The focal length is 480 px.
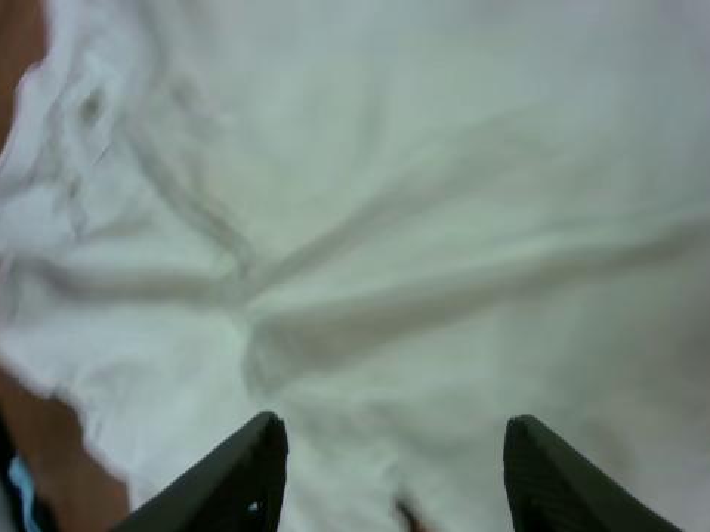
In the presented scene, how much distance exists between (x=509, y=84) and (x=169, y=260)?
266mm

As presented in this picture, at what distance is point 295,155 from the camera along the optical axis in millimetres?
267

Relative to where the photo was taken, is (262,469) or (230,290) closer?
(262,469)

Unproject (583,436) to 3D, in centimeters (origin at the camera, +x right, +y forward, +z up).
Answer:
(10.2, 20.7, -7.7)

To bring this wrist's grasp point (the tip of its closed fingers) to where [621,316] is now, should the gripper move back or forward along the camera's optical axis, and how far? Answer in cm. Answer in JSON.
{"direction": "forward", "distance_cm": 9.2}

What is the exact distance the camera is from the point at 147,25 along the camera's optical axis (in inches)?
12.32

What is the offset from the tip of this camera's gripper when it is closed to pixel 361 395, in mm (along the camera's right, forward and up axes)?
(-3, 183, -40)

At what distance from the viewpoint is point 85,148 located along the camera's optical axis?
1.271ft

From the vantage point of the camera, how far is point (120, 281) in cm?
40.0

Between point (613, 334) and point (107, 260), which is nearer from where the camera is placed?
point (613, 334)

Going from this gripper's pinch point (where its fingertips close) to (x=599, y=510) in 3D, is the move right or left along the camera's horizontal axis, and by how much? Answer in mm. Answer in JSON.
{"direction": "right", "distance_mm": 22}

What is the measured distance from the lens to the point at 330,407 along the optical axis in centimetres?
29.5

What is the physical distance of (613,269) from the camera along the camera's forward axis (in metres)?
0.18

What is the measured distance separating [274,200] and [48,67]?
0.25 m

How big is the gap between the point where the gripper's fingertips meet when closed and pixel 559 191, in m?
0.14

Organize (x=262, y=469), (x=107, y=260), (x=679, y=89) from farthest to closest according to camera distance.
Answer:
(x=107, y=260) → (x=679, y=89) → (x=262, y=469)

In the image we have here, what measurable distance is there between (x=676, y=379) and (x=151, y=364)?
14.50 inches

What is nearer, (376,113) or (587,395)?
(587,395)

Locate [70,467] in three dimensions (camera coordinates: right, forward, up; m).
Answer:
(-0.311, 0.549, -0.222)

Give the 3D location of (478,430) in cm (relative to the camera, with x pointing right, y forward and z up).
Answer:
(6.3, 23.8, -8.3)

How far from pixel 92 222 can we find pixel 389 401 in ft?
0.96

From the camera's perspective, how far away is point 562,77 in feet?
0.59

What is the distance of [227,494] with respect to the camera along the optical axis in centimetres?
6.8

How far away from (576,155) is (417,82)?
78 millimetres

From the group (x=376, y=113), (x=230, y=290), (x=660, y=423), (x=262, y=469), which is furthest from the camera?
(x=230, y=290)

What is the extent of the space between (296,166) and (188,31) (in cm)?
11.1

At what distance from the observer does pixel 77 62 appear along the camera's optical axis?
36.6 cm
